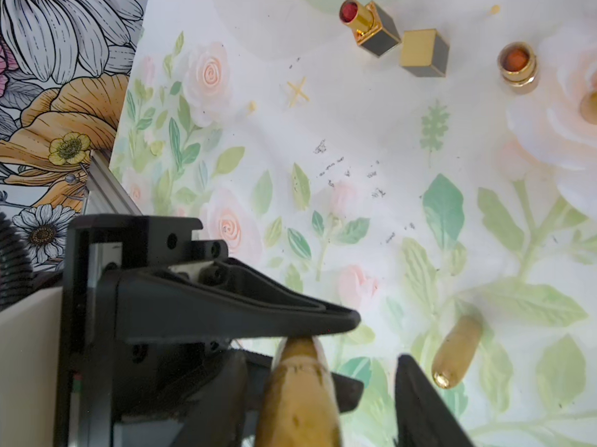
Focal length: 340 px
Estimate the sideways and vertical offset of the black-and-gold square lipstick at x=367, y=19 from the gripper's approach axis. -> right 32 mm; up 71 mm
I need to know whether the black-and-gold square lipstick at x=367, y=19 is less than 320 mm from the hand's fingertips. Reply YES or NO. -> YES
